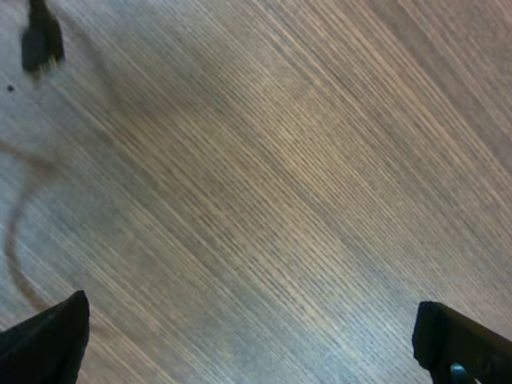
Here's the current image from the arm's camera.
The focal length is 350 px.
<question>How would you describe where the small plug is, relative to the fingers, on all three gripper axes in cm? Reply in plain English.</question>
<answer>Head 11.6 cm left, 6.9 cm up and 12.8 cm forward.</answer>
